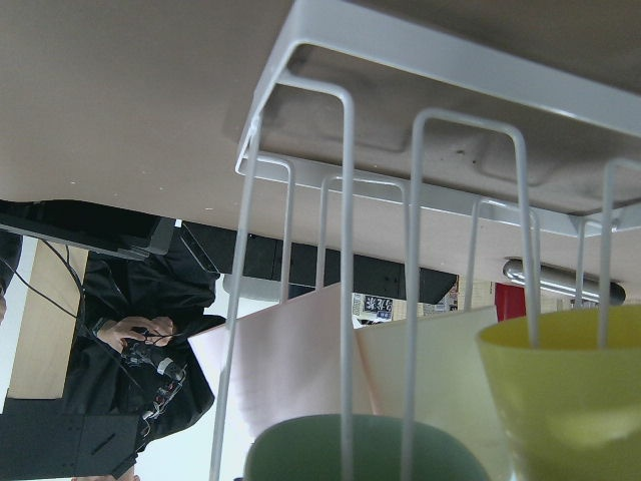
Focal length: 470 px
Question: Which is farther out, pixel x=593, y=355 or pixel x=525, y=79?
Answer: I think pixel x=525, y=79.

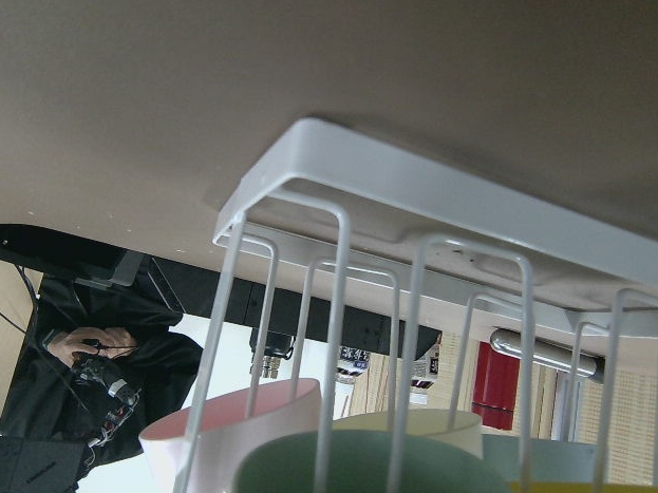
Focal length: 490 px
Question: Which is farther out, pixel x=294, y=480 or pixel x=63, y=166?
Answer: I think pixel x=63, y=166.

